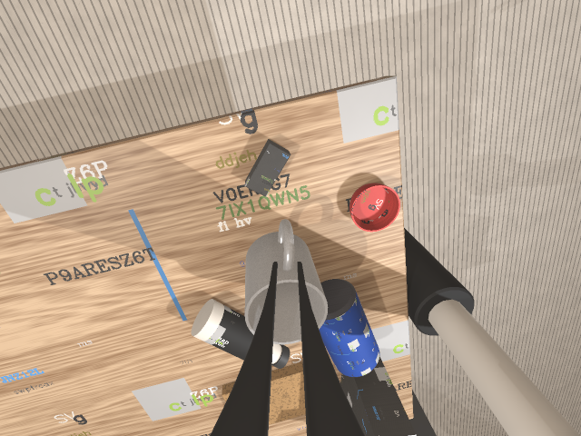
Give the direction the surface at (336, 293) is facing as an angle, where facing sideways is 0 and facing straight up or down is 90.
0°.
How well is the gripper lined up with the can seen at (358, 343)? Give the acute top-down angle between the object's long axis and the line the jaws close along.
67°.
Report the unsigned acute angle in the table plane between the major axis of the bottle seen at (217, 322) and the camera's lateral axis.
41°.
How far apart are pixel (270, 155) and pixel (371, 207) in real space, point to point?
141 millimetres.
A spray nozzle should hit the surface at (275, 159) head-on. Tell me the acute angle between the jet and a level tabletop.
90°.
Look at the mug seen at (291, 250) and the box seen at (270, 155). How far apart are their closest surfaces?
30 millimetres.
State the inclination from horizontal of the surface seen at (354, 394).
90°.
